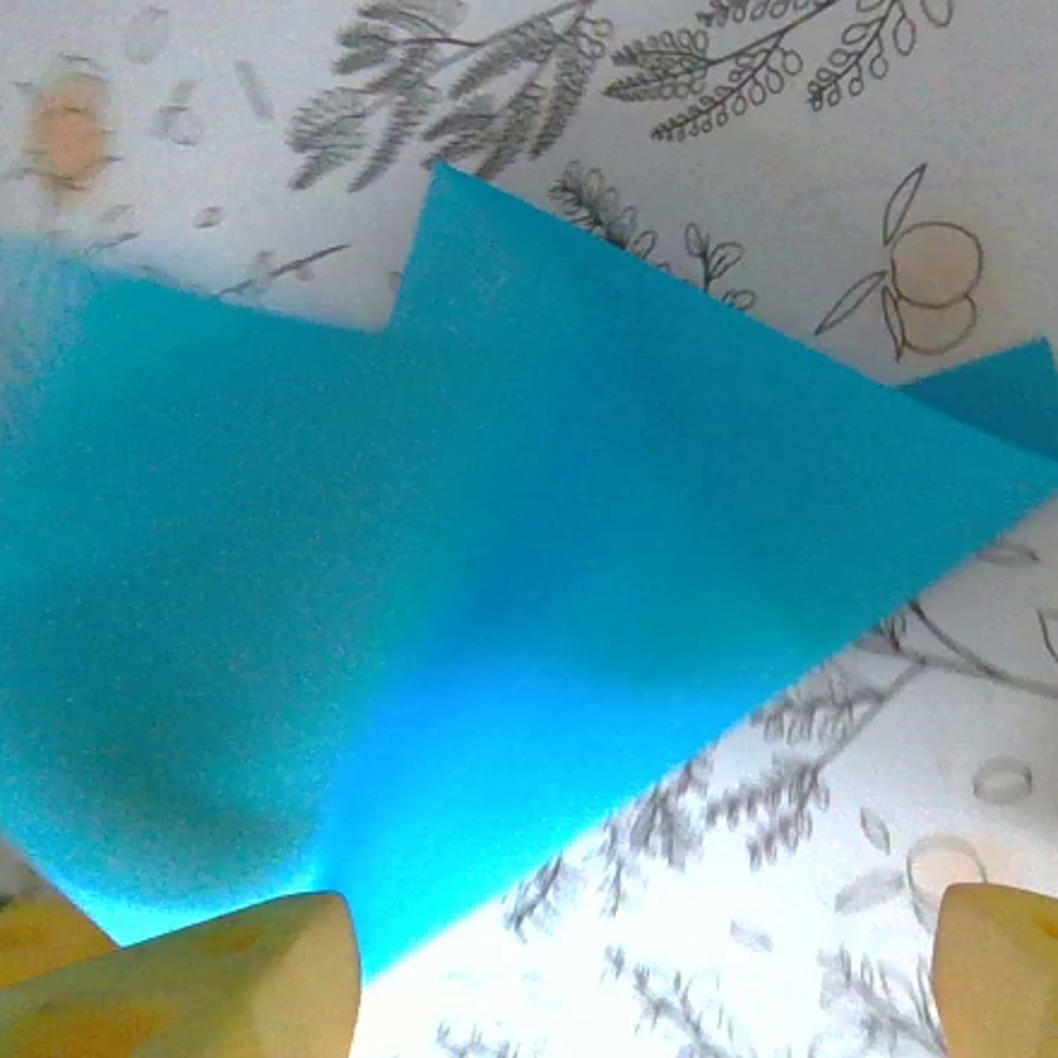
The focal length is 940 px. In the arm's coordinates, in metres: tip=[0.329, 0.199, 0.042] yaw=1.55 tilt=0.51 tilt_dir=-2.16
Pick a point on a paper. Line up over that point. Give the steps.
Paper: pixel (462, 554)
Going straight down, the gripper lands at: (748, 815)
Error right in the picture ≈ -0.038 m
Error up in the picture ≈ 0.032 m
Picture right, in the arm's axes = (cos(yaw), sin(yaw)) = (cos(1.55), sin(1.55)) = (0.021, 1.000)
Picture up, in the arm's axes = (-sin(yaw), cos(yaw)) = (-1.000, 0.021)
Move = error right * picture right + error up * picture up = -0.038 * (0.021, 1.000) + 0.032 * (-1.000, 0.021) = (-0.033, -0.037) m
Target = tip + move = (0.329, 0.199) + (-0.033, -0.037) = (0.296, 0.162) m
Distance to move = sqrt((-0.033)^2 + (-0.037)^2) = 0.050 m
Already lined up (within 0.02 m)? 0.050 >= 0.02, so no
